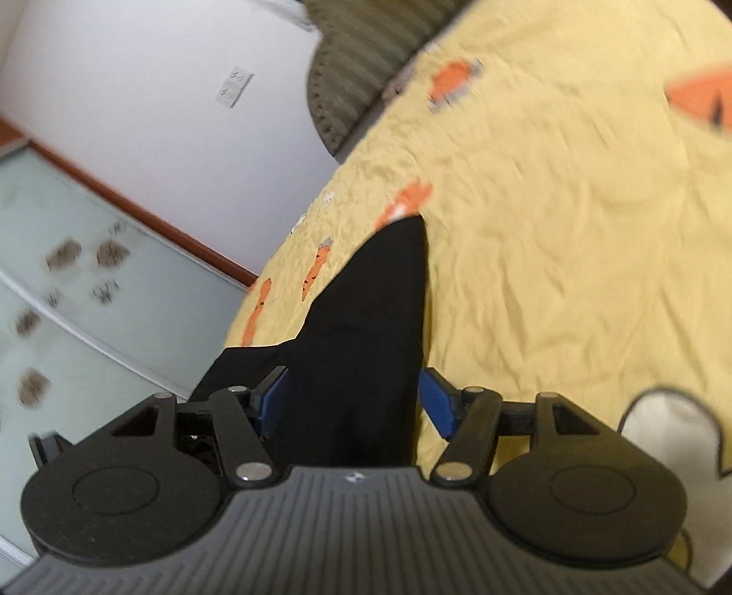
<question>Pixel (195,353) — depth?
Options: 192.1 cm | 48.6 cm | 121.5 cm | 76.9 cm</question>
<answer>121.5 cm</answer>
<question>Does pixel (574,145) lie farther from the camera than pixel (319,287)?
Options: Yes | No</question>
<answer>No</answer>
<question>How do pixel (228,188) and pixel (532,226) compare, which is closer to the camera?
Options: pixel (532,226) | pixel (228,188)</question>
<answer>pixel (532,226)</answer>
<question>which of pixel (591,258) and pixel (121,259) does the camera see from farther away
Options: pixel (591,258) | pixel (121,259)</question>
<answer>pixel (121,259)</answer>
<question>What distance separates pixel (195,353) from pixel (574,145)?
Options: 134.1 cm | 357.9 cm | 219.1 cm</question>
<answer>134.1 cm</answer>
